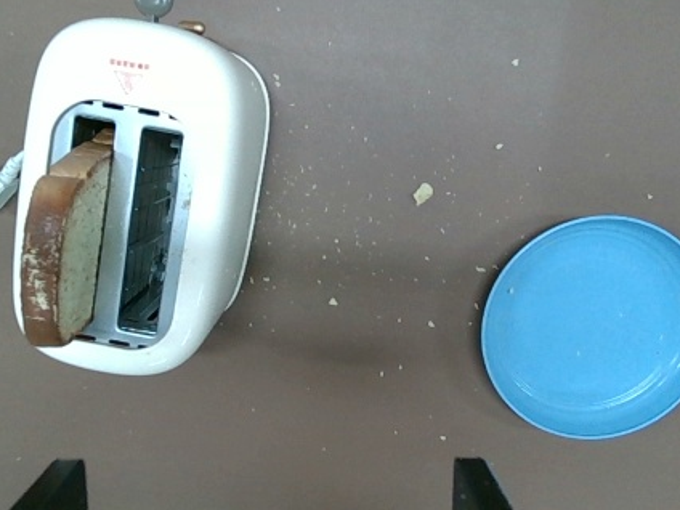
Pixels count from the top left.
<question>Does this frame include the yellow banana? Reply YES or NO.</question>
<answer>NO.</answer>
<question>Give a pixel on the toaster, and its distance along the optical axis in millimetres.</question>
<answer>(148, 214), 423 mm</answer>
